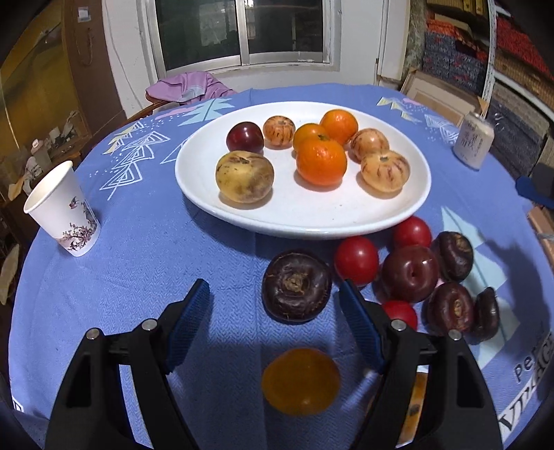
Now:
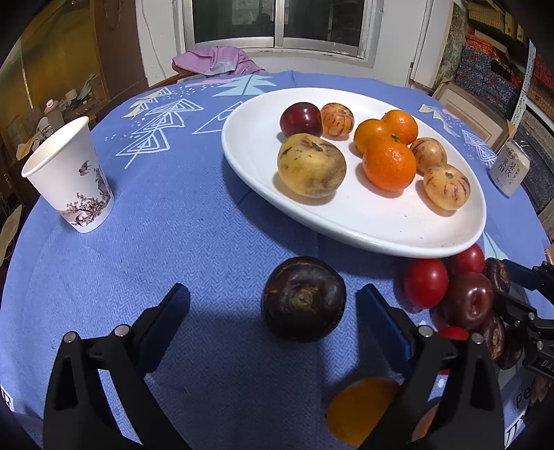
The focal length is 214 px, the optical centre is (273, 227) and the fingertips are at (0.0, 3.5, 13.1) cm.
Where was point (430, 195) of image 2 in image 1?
[368, 180]
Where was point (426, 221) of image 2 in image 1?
[363, 205]
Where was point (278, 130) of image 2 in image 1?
[228, 150]
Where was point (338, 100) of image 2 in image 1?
[282, 112]
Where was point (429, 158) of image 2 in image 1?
[369, 147]
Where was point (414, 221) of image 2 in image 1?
[349, 207]
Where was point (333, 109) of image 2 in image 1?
[273, 122]
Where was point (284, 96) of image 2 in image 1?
[231, 118]
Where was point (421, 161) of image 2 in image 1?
[361, 152]
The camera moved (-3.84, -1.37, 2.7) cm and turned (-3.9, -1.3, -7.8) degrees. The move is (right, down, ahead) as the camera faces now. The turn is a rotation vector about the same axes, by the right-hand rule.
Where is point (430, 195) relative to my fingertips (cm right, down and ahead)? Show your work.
Match in image 1: (368, 180)
Lens distortion: too large to triangulate
Estimated depth ≈ 14.1 cm
Right of the camera ≈ 13.1 cm
Down from the camera ≈ -2.7 cm
Offset = (right, down, depth) - fingertips = (13.1, -2.7, 14.1) - (0.0, 3.5, 13.1) = (13.1, -6.2, 1.0) cm
If I closed now, would that point be between the fingertips? no
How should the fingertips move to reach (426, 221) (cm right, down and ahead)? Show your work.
Match in image 1: (363, 205)
Lens distortion: too large to triangulate
Estimated depth ≈ 13.8 cm
Right of the camera ≈ 12.2 cm
Down from the camera ≈ -0.6 cm
Offset = (right, down, depth) - fingertips = (12.2, -0.6, 13.8) - (0.0, 3.5, 13.1) = (12.2, -4.1, 0.7) cm
If I closed now, would that point be between the fingertips? no
